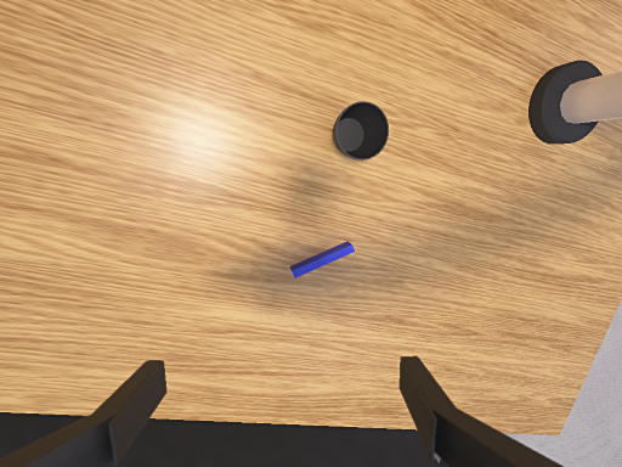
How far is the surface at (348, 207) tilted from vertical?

90°

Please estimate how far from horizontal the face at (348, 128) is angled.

0°

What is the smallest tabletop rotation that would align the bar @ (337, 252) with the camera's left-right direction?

21°

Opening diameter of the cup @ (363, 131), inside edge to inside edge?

4.9 cm

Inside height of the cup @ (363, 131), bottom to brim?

4.1 cm

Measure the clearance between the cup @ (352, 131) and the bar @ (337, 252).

9.2 cm

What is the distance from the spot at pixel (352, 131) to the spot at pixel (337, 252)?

12.9 cm

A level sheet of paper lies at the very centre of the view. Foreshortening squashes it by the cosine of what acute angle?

18°

